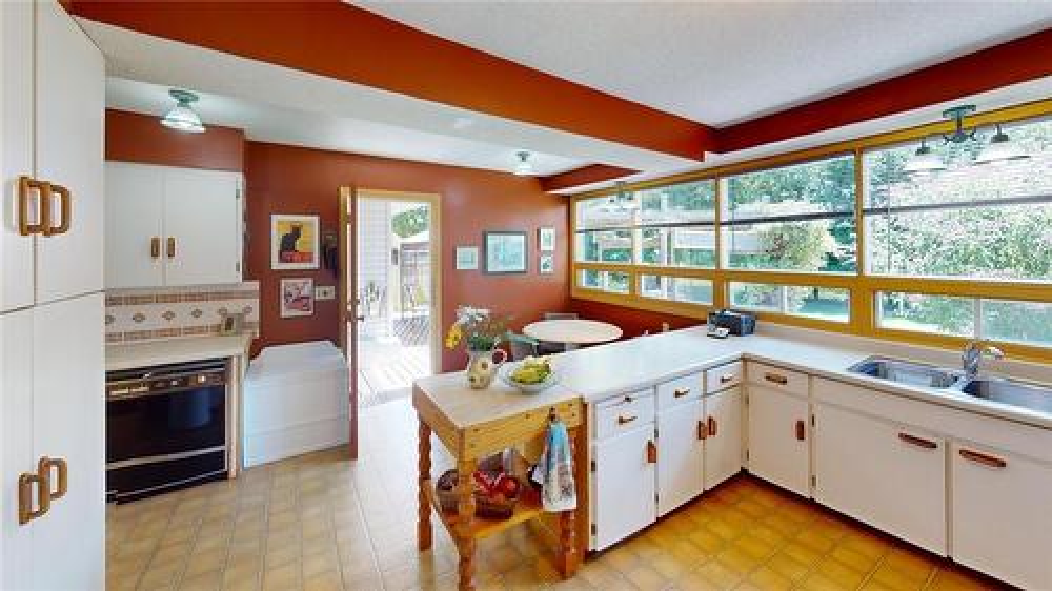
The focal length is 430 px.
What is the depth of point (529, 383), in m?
2.03
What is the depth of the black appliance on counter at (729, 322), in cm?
324.2
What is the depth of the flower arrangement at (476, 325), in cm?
213.5
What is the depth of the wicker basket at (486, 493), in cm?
188.4
